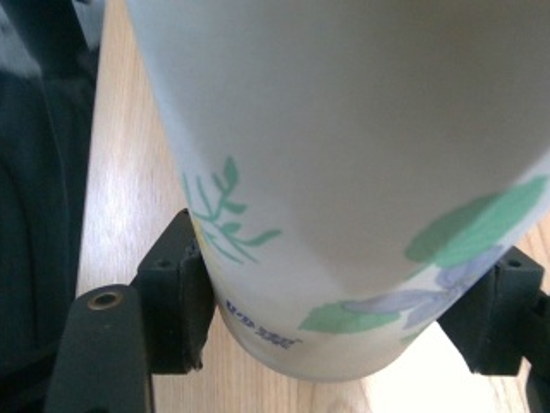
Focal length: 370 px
Depth to the point at (x=121, y=80), please. Looking through the camera, the point at (x=121, y=80) is about 18.9 centimeters away.
Depth to the point at (x=239, y=367), please. Looking through the camera, the point at (x=239, y=367) is about 14.0 centimeters away.
Depth to the point at (x=171, y=396), please. Looking through the camera, the point at (x=171, y=396) is about 13.8 centimeters away.
Depth to the point at (x=98, y=160), please. Looking through the camera, the point at (x=98, y=160) is about 17.3 centimeters away.
Depth to the point at (x=11, y=207), please. Looking through the camera, the point at (x=11, y=207) is about 21.8 centimeters away.
Depth to the point at (x=533, y=284), please. Looking through the camera, the point at (x=533, y=284) is about 7.0 centimeters away.
